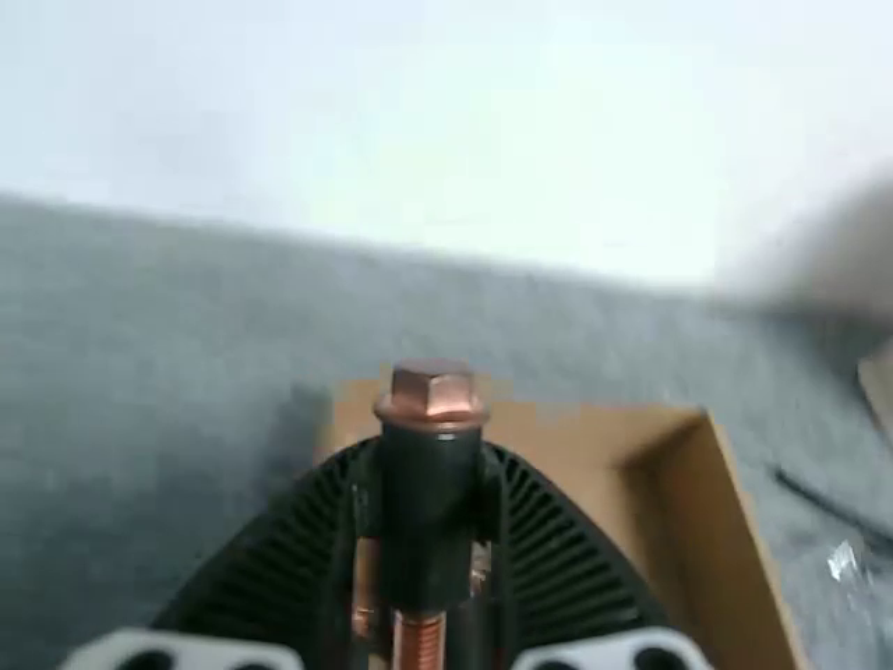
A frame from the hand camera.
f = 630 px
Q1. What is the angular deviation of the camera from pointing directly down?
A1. 46°

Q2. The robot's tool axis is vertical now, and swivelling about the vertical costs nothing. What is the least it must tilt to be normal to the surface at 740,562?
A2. 86°

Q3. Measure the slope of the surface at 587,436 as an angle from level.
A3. 89°

